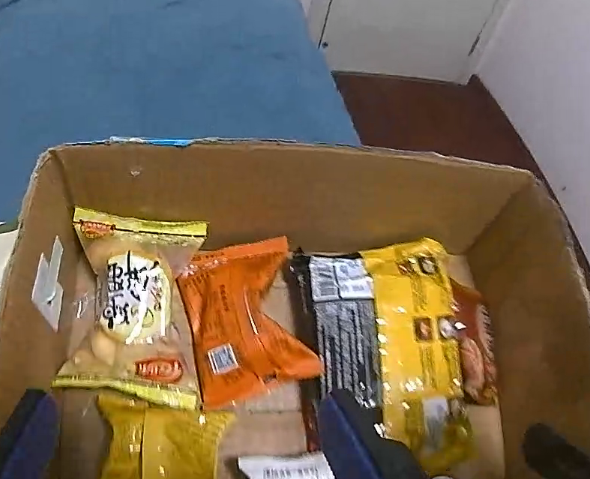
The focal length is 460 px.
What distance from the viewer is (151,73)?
0.956m

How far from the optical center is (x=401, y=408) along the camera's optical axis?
0.271 m

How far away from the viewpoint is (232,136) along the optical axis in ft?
2.932

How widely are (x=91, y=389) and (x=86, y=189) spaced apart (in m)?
0.128

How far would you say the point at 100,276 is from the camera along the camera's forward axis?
26.7 centimetres

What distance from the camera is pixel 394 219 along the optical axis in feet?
1.096

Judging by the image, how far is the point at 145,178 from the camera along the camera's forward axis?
0.874 ft

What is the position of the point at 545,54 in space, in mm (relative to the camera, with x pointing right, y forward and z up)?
(1128, 1670, 790)

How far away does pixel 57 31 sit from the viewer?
3.247ft

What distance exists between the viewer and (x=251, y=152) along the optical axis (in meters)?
0.265

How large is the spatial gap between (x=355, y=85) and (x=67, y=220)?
182.5 cm

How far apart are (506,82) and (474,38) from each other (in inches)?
9.72

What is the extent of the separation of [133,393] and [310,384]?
0.116m

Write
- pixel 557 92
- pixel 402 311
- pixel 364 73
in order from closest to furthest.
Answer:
1. pixel 402 311
2. pixel 557 92
3. pixel 364 73

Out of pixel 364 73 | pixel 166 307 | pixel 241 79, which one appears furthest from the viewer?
pixel 364 73

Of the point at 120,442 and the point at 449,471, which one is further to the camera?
the point at 449,471

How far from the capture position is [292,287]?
13.26 inches

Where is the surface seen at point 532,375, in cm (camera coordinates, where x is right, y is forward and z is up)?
(18.2, 30.0, -9.3)

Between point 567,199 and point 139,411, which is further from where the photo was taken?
point 567,199

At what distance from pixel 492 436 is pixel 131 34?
112.6 centimetres

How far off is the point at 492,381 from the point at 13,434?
33.4cm

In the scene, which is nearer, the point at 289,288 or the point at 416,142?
the point at 289,288

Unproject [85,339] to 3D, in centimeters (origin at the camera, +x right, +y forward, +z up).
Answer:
(-12.8, 25.7, -6.1)
